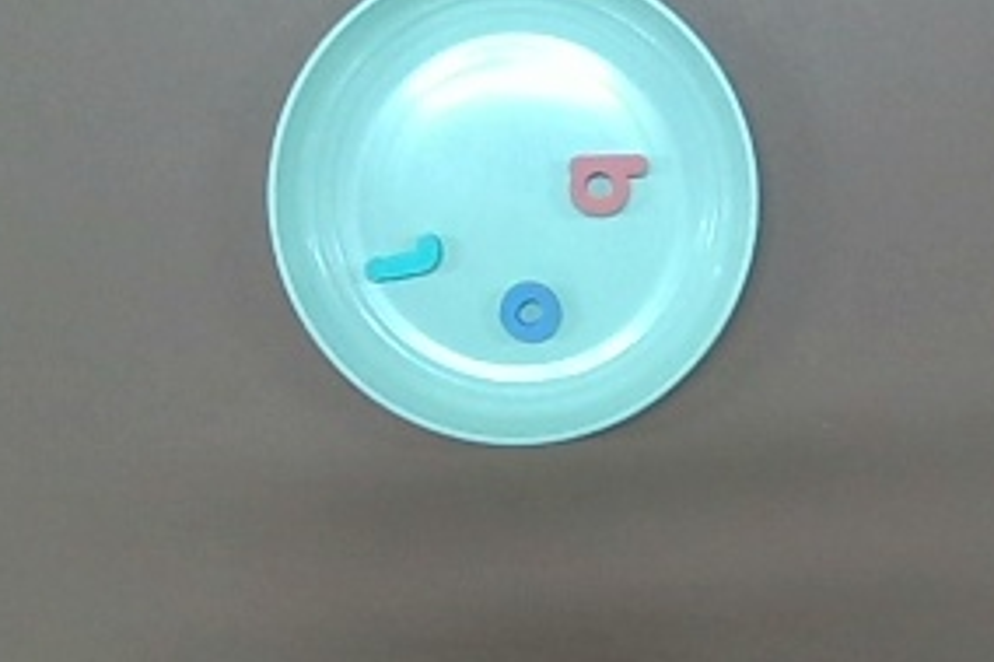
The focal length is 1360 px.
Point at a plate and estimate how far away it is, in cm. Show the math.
Location: (516, 194)
Edges: (271, 197), (757, 197)
Size in the image = 757 - 271 = 486 px
Actual size: about 19.6 cm
Depth = focal length * actual size / size in the image = 1360 * 19.6 / 486 = 54.8 cm
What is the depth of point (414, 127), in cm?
56.2
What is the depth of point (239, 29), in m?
0.56
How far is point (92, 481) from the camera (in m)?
0.59
